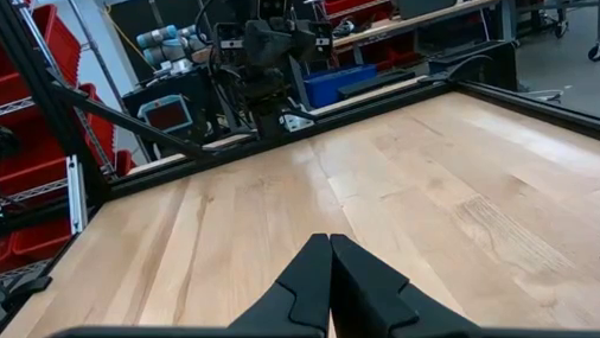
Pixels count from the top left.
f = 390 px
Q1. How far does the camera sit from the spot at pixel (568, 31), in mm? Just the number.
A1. 4016

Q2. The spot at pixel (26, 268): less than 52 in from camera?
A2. No

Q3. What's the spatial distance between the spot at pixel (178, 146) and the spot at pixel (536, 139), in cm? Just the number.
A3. 58.2

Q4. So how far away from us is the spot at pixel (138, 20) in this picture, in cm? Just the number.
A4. 417.6

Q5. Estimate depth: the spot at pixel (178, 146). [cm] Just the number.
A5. 72.9

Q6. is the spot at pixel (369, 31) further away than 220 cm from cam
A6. Yes

